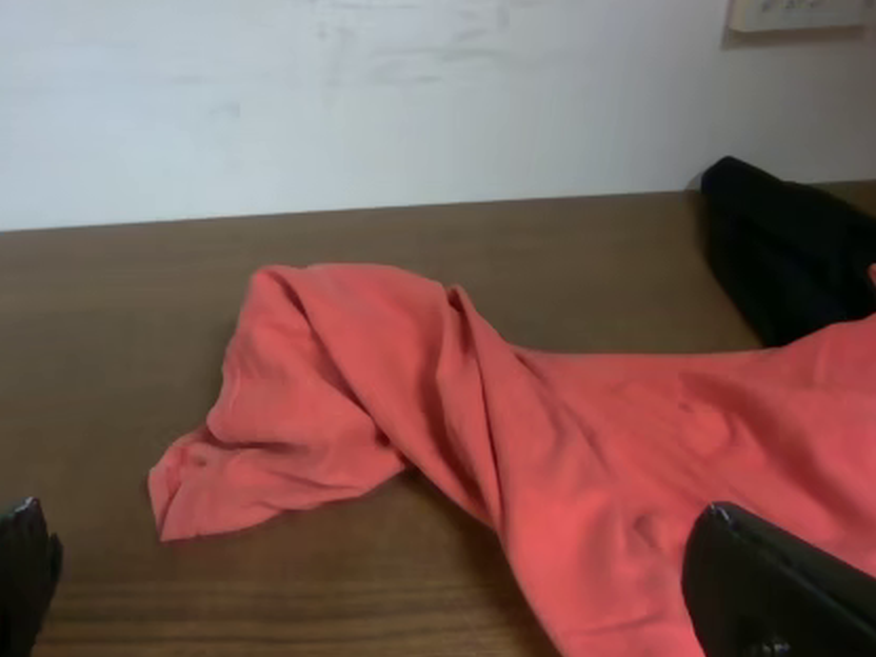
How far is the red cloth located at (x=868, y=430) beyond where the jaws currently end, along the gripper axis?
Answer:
17.9 cm
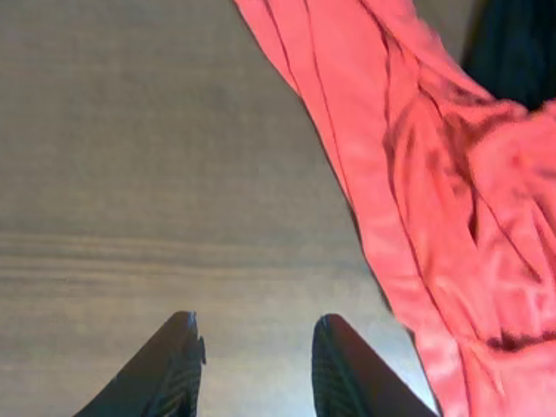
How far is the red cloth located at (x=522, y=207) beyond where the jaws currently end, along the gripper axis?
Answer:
28.3 cm
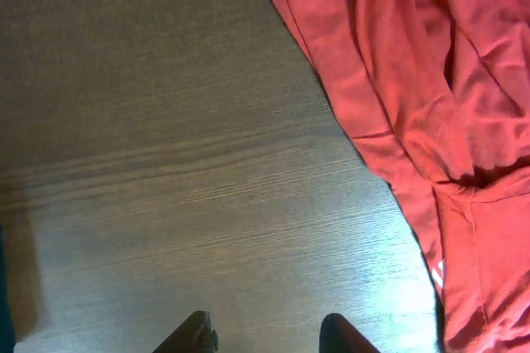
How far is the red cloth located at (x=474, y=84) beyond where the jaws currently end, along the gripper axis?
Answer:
22.5 cm
